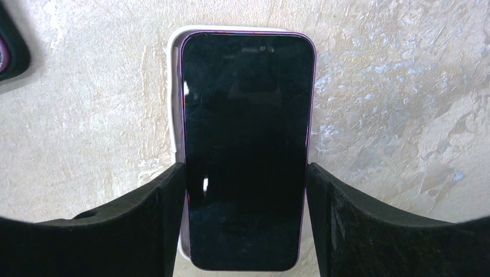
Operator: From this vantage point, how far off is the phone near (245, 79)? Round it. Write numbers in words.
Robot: thirteen centimetres
